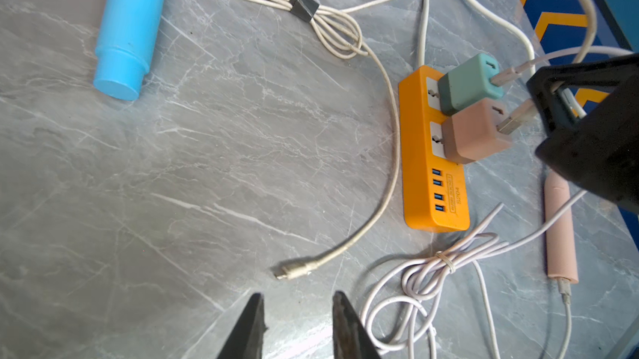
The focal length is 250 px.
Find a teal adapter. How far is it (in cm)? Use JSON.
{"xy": [470, 84], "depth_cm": 23.4}
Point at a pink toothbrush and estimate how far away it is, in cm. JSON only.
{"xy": [561, 231], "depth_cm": 30.8}
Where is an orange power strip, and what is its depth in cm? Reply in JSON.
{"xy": [426, 196], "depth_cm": 22.6}
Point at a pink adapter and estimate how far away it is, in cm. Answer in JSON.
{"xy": [478, 132], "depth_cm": 21.8}
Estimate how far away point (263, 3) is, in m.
0.249
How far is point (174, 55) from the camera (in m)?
0.201
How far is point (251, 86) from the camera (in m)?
0.220
